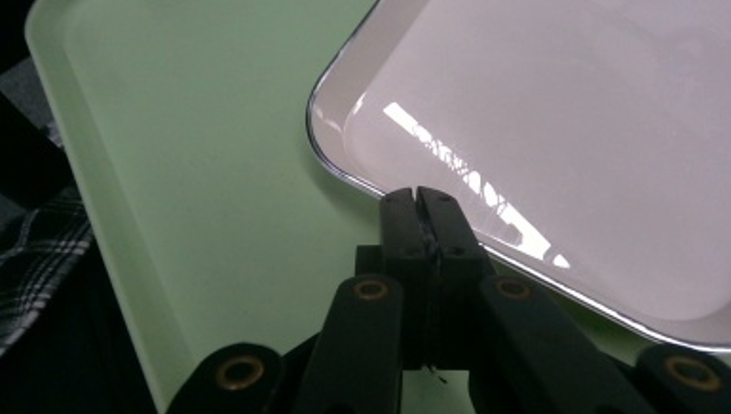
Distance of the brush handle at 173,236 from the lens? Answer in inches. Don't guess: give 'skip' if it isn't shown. skip
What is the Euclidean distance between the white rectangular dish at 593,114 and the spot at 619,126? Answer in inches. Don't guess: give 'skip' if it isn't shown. 0.4 in
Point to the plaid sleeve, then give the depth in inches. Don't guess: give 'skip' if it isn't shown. 25,257, 8.6 in
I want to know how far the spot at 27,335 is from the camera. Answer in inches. 7.7 in
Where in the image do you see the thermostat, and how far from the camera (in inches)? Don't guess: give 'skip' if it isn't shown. skip
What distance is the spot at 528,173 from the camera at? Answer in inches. 5.5 in
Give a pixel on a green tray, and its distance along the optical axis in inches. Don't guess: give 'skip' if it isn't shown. 196,143, 7.1 in
